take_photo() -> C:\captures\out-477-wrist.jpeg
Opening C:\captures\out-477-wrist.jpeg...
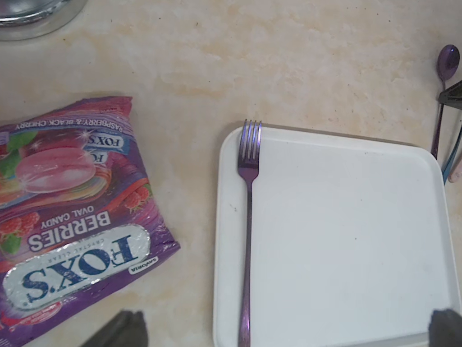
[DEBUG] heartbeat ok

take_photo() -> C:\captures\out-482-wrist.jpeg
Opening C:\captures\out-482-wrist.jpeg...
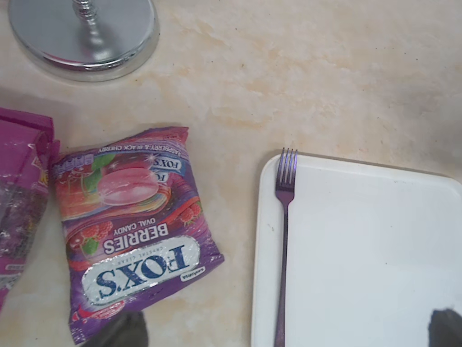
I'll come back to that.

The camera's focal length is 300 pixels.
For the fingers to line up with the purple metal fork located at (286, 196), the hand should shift 0.013 m right.
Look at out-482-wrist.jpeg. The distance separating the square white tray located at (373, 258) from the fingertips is 0.293 m.
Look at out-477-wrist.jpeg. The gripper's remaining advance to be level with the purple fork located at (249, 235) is 0.168 m.
